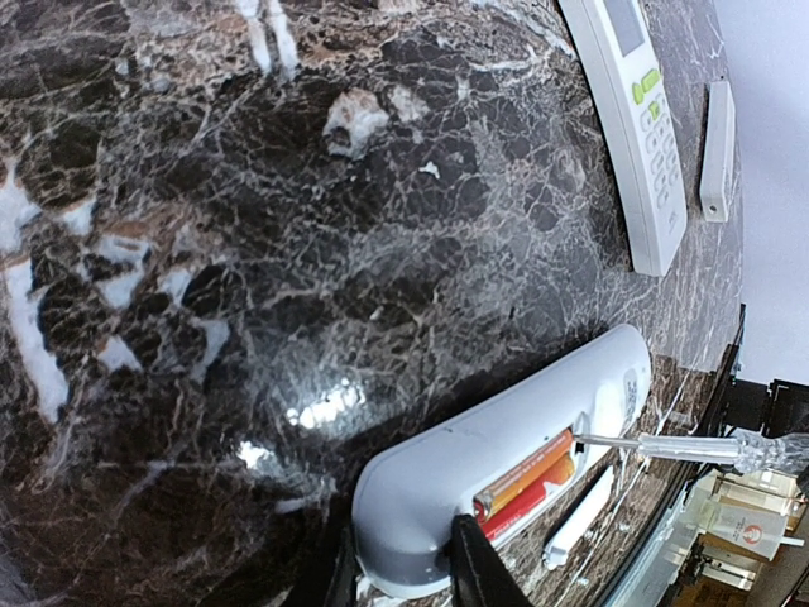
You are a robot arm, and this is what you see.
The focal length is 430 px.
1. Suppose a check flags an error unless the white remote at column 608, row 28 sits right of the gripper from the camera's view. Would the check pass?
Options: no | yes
yes
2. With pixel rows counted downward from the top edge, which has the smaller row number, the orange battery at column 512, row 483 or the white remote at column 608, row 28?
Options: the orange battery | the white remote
the white remote
